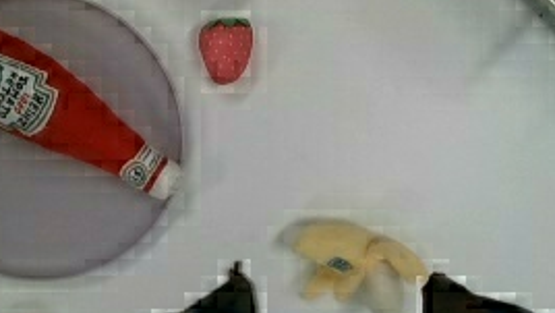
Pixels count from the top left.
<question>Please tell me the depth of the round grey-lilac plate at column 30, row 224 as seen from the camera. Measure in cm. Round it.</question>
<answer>58</answer>
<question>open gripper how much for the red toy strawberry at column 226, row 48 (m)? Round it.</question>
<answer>0.04</answer>
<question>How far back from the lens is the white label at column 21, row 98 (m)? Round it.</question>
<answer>0.52</answer>
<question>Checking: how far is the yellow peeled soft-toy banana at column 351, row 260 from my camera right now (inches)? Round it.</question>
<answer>22</answer>
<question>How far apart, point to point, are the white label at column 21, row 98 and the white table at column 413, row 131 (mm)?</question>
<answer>342</answer>
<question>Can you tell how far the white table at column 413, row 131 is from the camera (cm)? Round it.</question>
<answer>58</answer>
